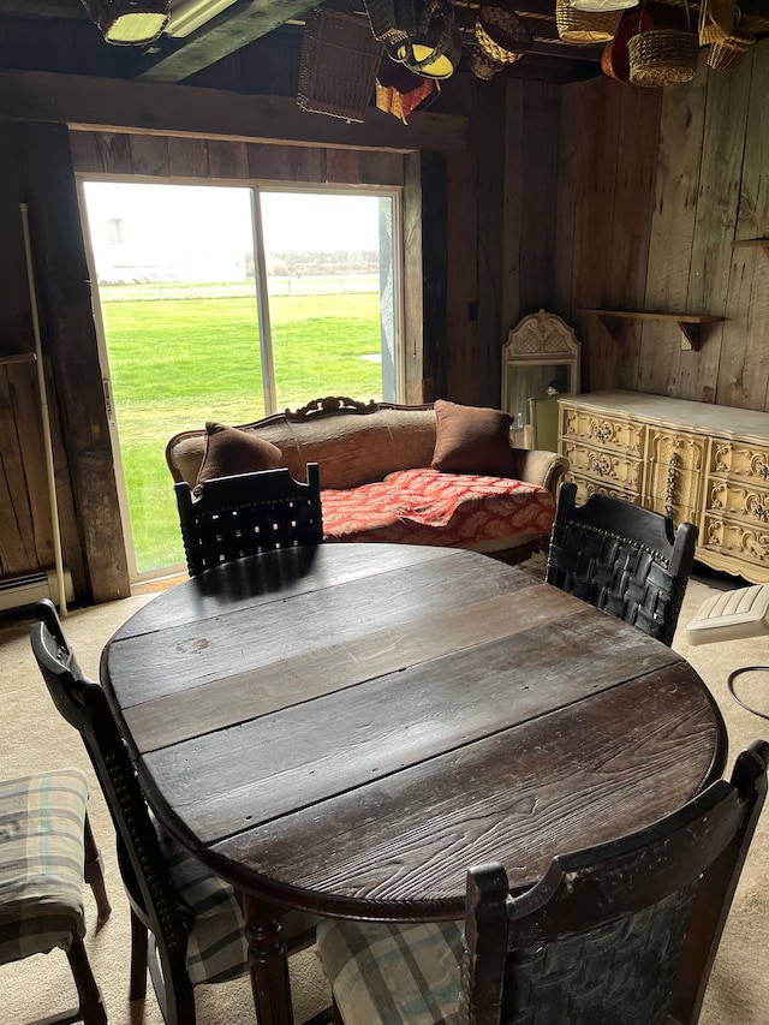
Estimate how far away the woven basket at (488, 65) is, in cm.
310.4
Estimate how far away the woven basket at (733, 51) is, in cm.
264.8
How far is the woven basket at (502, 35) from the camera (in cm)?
284.4
